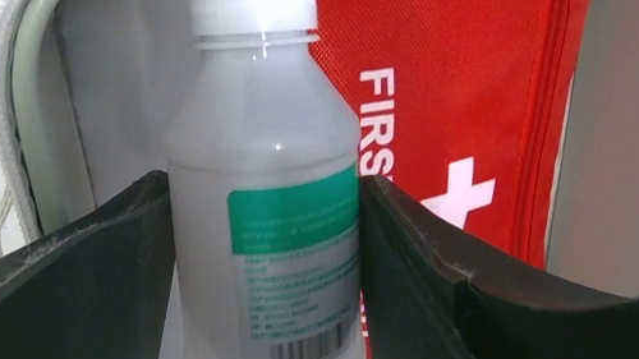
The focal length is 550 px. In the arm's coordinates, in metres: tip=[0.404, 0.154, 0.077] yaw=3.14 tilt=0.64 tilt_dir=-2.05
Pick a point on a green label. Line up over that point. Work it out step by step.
Green label: at (286, 219)
Going straight down, the gripper lands at: (264, 187)
Gap right in the image ≈ -0.008 m, after correcting for the viewing angle (in raw pixels, the point is right of the landing spot)
Gap up in the image ≈ 0.012 m, after correcting for the viewing angle (in raw pixels, the point is below the landing spot)
Image right, in the arm's axes = (cos(yaw), sin(yaw)) = (cos(3.14), sin(3.14)) = (-1.000, 0.002)
Image up, in the arm's axes = (-sin(yaw), cos(yaw)) = (-0.002, -1.000)
Move = gap right · image right + gap up · image up = -0.008 · (-1.000, 0.002) + 0.012 · (-0.002, -1.000) = (0.008, -0.012) m
New position = tip + move = (0.404, 0.154) + (0.008, -0.012) = (0.412, 0.142) m
Distance to move = √(0.008² + (-0.012)²) = 0.014 m
Already lined up (within 0.02 m)? 0.014 < 0.02, so yes
